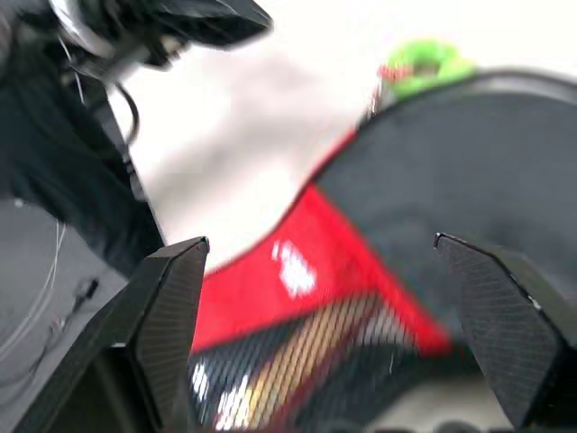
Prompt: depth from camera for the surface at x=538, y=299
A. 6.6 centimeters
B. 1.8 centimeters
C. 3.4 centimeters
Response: A.

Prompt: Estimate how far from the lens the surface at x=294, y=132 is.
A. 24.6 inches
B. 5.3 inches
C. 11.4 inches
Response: C.

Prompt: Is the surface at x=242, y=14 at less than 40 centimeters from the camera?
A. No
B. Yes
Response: B.

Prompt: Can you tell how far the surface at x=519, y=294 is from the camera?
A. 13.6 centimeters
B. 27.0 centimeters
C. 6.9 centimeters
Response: C.

